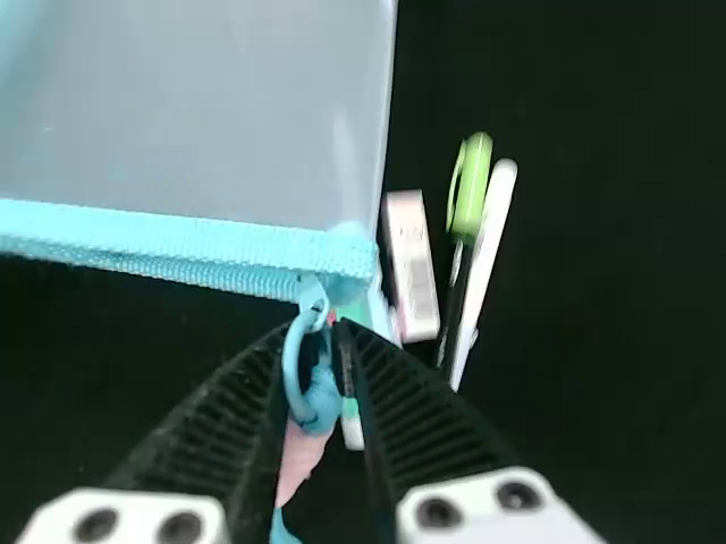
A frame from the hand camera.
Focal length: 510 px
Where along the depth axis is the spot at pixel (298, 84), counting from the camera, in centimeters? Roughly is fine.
Depth: 22 cm.
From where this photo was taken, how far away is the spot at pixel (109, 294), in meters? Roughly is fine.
The spot at pixel (109, 294) sits about 0.21 m away.
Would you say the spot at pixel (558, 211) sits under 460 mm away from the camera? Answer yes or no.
yes
